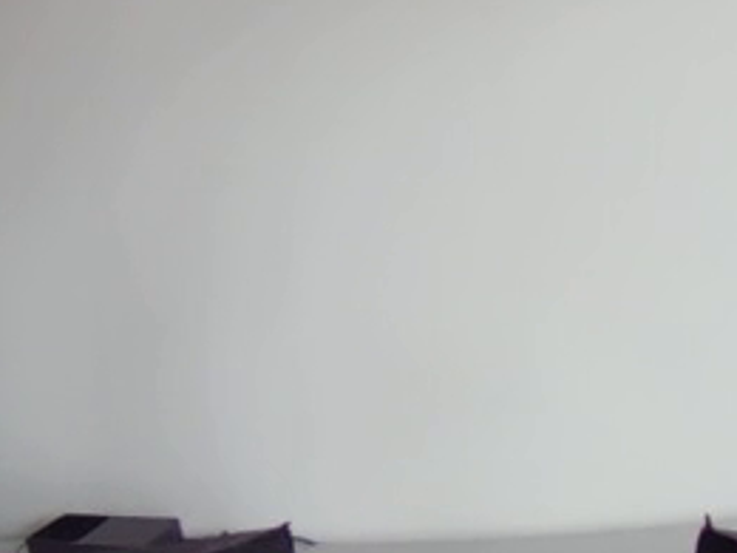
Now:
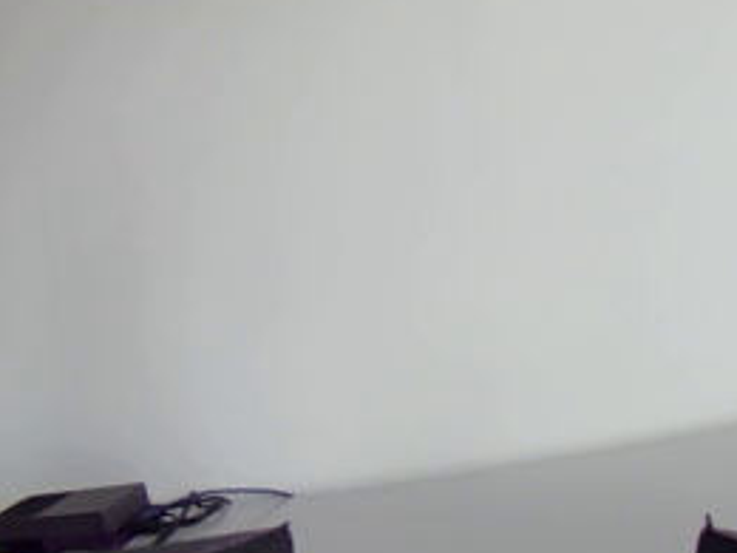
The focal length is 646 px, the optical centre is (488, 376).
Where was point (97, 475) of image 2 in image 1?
[131, 504]
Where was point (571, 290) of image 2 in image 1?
[583, 391]
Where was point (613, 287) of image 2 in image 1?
[621, 391]
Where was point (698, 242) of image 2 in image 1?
[704, 356]
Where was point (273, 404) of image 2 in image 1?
[302, 461]
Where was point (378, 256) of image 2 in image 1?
[410, 342]
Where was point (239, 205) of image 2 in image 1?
[283, 278]
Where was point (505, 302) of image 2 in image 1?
[523, 395]
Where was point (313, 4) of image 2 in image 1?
[366, 87]
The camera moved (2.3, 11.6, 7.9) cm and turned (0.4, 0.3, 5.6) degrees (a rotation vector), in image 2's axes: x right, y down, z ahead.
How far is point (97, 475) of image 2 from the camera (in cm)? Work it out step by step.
In image 1: (131, 504)
Lens distortion: too large to triangulate
Estimated depth ≈ 81.9 cm
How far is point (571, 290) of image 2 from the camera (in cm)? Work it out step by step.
In image 1: (583, 391)
Lens distortion: small
Without the rotation = (583, 391) rotated by (-0.4, -0.3, -5.6) degrees = (581, 386)
Shift in y = 386 - 290 = 96 px
Pixels from centre = 386 - 376 = 10 px
Depth = (focal length * move down - pixels from centre * move ahead) / shift = (646 * 11.6 - 10 * 7.9) / 96 = (7493.6 - 79) / 96 = 7414.6 / 96 = 77.2 cm
